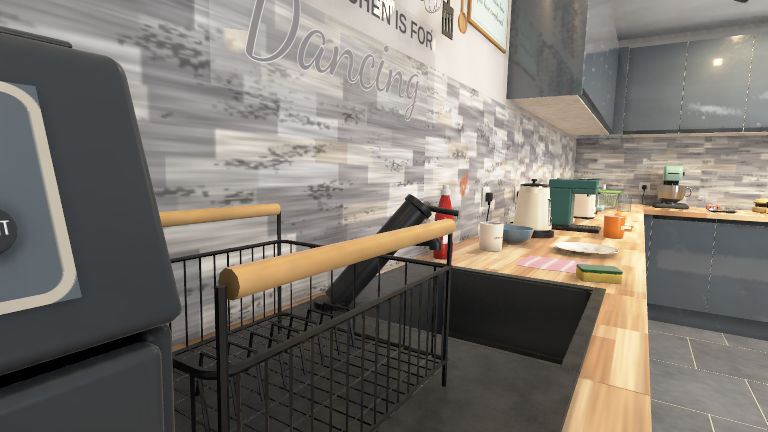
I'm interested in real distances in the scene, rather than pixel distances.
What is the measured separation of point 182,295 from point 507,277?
75.1 cm

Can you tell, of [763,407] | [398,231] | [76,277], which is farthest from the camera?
[763,407]

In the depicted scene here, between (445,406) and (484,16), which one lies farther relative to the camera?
(484,16)

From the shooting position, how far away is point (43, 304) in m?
0.146

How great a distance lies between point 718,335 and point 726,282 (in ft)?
1.322

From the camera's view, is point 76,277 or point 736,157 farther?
point 736,157

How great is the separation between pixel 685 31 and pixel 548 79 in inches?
104.18

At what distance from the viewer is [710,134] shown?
3351mm

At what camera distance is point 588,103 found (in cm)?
212.3

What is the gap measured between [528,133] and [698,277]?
6.535 ft

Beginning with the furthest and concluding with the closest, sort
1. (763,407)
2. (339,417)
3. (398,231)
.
(763,407), (339,417), (398,231)

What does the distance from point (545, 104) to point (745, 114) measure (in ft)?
7.238

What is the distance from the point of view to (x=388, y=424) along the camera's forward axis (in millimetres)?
428

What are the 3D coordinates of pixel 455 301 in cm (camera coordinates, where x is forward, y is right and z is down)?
(112.7, 19.6, 23.4)

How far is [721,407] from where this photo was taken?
6.948ft

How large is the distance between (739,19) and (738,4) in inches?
14.67

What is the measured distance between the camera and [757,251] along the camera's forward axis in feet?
9.665

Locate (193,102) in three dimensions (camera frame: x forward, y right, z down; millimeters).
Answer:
(608, -281, -168)

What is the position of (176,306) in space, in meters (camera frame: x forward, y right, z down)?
(0.186, -0.094, 0.041)

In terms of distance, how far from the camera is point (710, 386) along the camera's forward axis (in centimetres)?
232.7

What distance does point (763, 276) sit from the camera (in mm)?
2940

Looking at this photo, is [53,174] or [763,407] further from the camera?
[763,407]

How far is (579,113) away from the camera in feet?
7.713
